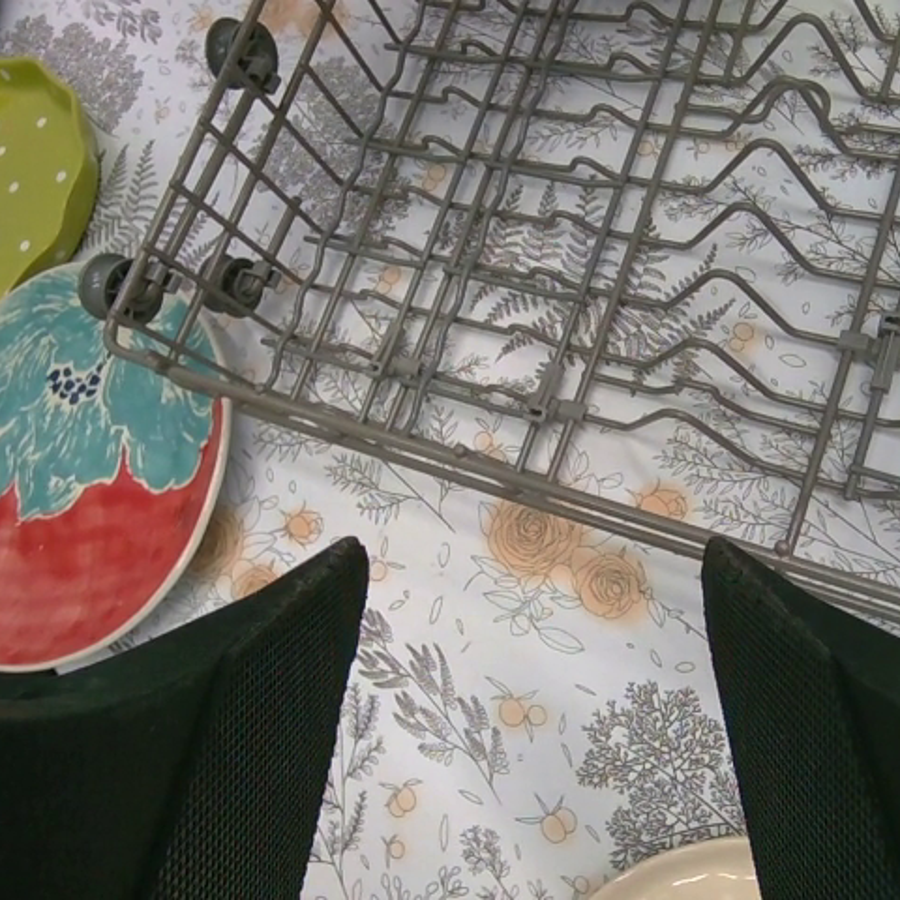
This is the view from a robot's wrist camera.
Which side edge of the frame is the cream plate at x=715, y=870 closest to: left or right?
Right
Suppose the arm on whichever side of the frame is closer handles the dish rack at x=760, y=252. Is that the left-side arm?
No
